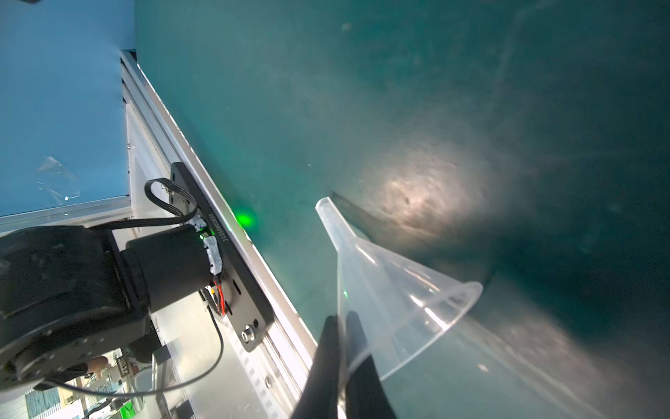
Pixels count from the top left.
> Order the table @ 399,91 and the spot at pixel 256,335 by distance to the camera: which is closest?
The table @ 399,91, by the look of it.
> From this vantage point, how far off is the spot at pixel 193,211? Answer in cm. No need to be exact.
Depth: 23 centimetres.
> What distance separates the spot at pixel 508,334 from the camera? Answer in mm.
It's roughly 91 millimetres from the lens.
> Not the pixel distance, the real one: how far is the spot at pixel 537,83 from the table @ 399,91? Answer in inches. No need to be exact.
I get 2 inches.
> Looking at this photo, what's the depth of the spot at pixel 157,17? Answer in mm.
I'd say 245 millimetres.
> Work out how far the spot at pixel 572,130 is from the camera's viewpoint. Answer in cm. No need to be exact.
7 centimetres, roughly.
